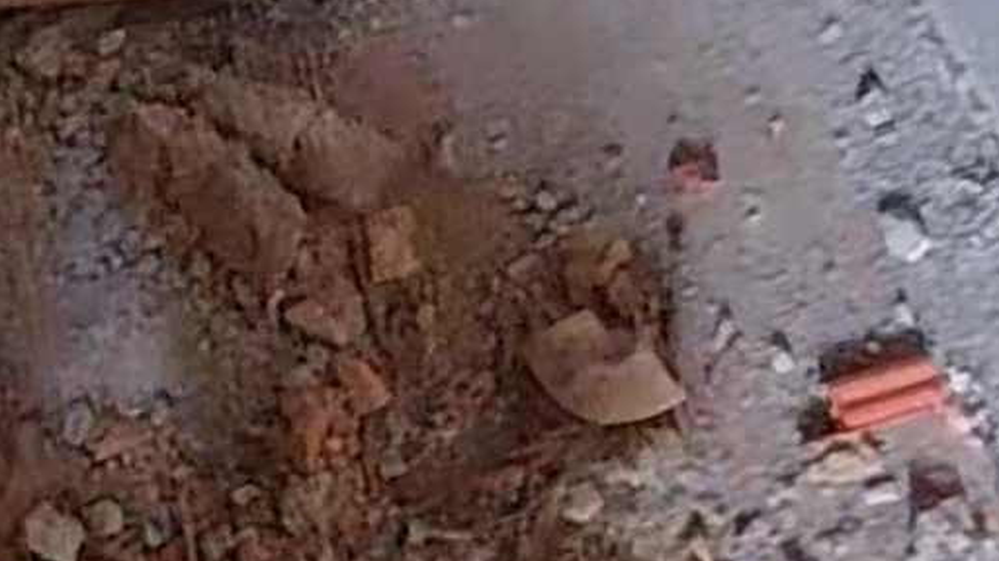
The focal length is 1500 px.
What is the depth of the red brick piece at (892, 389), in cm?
51.4
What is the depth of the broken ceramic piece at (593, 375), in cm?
50.3
